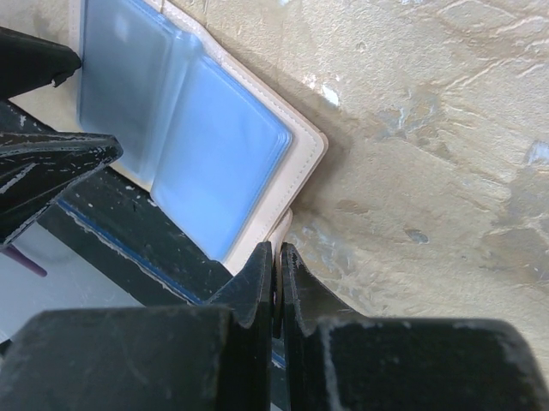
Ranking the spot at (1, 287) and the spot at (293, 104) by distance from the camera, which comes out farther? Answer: the spot at (1, 287)
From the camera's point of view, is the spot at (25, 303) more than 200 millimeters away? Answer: yes
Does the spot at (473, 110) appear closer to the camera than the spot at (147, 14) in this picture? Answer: yes
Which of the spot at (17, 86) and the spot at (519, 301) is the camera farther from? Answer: the spot at (17, 86)
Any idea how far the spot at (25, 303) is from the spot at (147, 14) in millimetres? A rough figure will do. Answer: roughly 460 millimeters
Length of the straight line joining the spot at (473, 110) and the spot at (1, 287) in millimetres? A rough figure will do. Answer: roughly 590 millimeters
